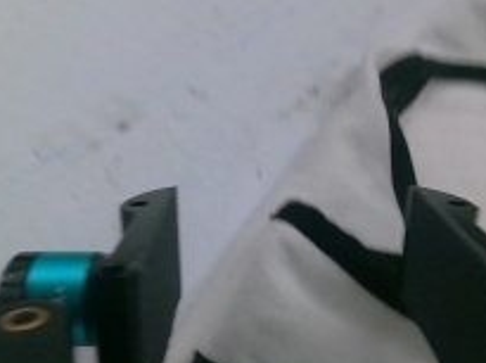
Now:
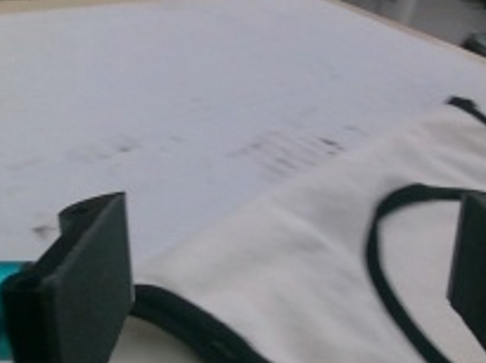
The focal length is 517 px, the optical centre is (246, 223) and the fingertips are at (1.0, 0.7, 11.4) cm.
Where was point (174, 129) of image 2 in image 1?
[190, 72]
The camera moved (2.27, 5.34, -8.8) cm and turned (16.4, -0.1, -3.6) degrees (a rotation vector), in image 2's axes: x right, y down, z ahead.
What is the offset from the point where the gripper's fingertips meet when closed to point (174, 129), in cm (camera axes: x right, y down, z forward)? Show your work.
In image 1: (190, 72)
Lens distortion: small
Corrected for the turn = (190, 72) rotated by (-16.4, 0.1, 3.6) degrees = (198, 221)
Disparity in y = 221 - 129 = 92 px
Pixels from centre = 221 - 223 = -2 px
Depth = (focal length * move down - pixels from centre * move ahead) / disparity = (517 * 5.34 - (-2) * (-8.8)) / 92 = (2760.78 - 17.6) / 92 = 2743.18 / 92 = 29.8 cm
Right of the camera = (x - centre x) * depth / focal length = (174 - 246) * 29.8 / 517 = -4.2 cm
Down from the camera = (y - centre y) * depth / focal length = (129 - 223) * 29.8 / 517 = -5.4 cm
Offset = (right, down, depth) - fingertips = (-4.2, -5.4, 29.8) - (1.0, 0.7, 11.4) = (-5.2, -6.1, 18.4) cm
Would the fingertips close on that exact spot? no
